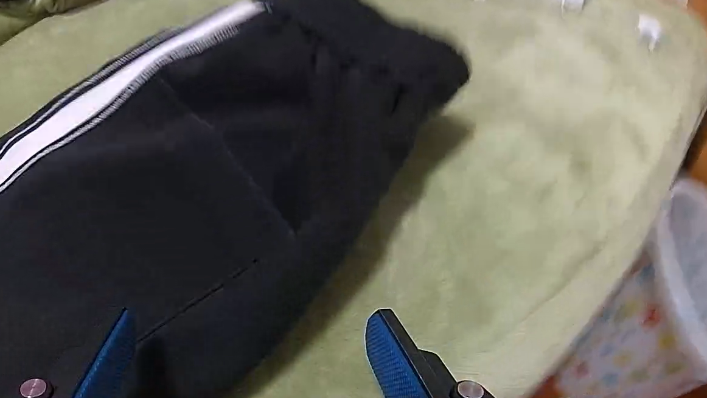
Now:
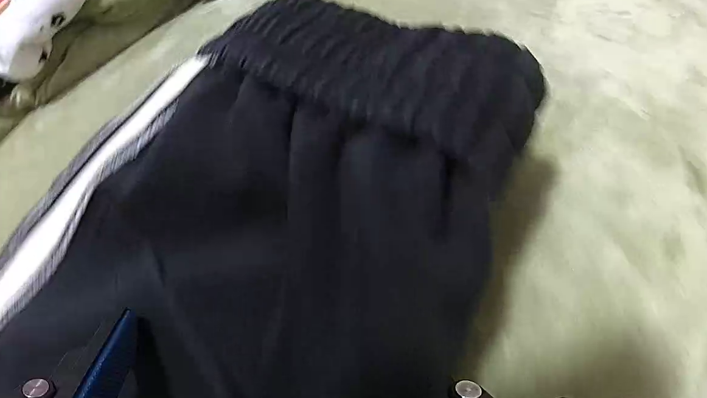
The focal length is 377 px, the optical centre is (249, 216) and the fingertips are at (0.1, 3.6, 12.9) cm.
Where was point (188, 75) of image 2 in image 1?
[244, 11]
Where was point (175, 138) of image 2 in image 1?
[235, 49]
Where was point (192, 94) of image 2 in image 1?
[253, 25]
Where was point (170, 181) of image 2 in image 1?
[223, 72]
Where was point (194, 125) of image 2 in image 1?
[252, 43]
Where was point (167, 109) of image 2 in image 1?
[230, 29]
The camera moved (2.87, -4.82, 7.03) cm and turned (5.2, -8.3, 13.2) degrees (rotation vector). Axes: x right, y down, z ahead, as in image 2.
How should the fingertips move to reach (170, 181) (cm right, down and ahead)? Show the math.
Same point in image 1: (223, 72)
Lens distortion: small
Without the rotation = (223, 72) rotated by (-5.2, 8.3, -13.2) degrees = (250, 114)
Disparity in x = 250 - 170 = 80 px
Pixels from centre = 250 - 249 = 1 px
Depth = (focal length × move right - pixels from centre × move ahead) / disparity = (377 × 2.87 - 1 × 7.03) / 80 = (1081.99 - 7.03) / 80 = 1074.96 / 80 = 13.4 cm
Right of the camera = (x - centre x) × depth / focal length = (170 - 249) × 13.4 / 377 = -2.8 cm
Down from the camera = (y - centre y) × depth / focal length = (181 - 216) × 13.4 / 377 = -1.2 cm
Offset = (right, down, depth) - fingertips = (-2.8, -1.2, 13.4) - (0.1, 3.6, 12.9) = (-2.9, -4.8, 0.5) cm
Is that point where the fingertips would close? no
